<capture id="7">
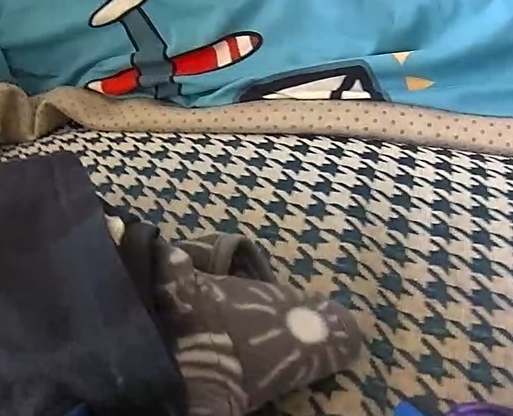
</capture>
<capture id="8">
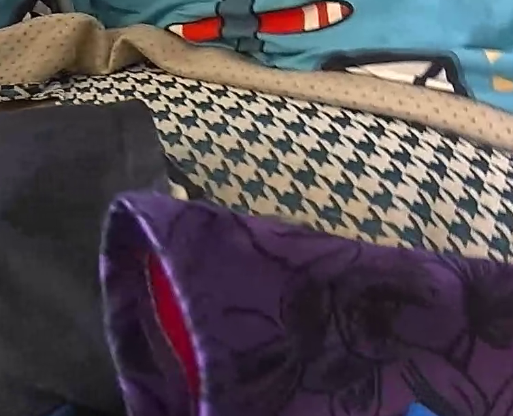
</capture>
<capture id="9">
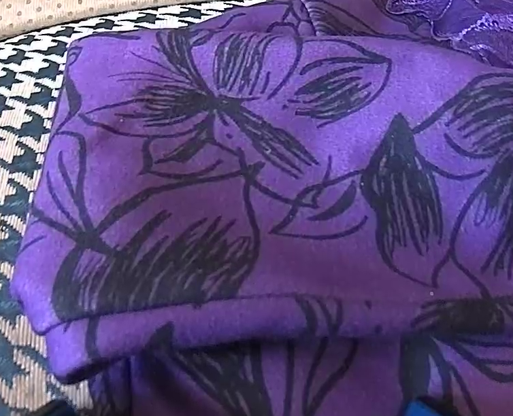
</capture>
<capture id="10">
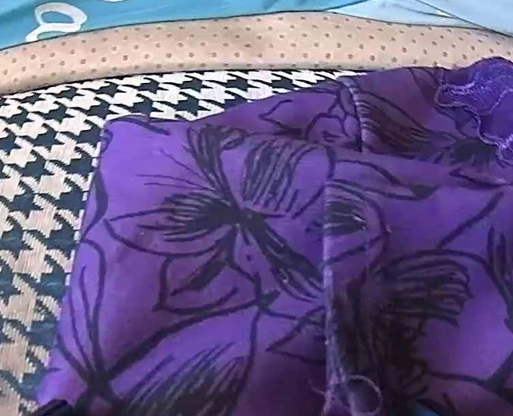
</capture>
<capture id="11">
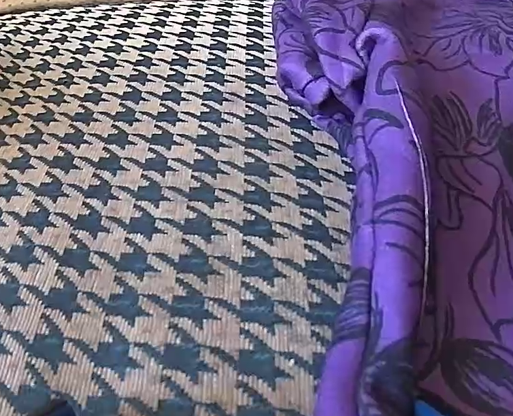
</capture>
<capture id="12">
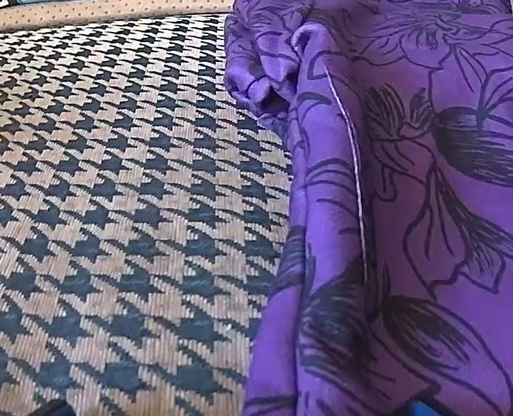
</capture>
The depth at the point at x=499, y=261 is 7 in.
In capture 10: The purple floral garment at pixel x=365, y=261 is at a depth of 6 in.
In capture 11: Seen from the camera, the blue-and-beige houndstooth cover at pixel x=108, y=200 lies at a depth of 9 in.
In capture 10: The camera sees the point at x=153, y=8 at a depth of 12 in.
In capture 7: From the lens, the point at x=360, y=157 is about 13 in away.
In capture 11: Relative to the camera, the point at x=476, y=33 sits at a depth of 11 in.
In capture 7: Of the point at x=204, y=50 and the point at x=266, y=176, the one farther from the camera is the point at x=204, y=50.
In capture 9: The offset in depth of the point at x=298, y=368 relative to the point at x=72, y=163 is -1 in.
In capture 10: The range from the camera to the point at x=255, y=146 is 8 in.
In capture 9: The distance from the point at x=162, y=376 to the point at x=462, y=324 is 3 in.
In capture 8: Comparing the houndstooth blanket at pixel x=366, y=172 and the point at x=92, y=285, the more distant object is the houndstooth blanket at pixel x=366, y=172.
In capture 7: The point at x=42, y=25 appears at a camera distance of 17 in.
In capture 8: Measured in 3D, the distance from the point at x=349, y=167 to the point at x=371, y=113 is 3 in.
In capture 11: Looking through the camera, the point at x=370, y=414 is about 5 in away.
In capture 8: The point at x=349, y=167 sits 12 in from the camera.
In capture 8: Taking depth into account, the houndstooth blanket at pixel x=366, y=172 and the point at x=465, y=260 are 4 in apart.
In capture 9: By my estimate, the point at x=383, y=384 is 5 in from the camera.
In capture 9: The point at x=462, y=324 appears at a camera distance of 5 in.
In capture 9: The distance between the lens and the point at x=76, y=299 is 5 in.
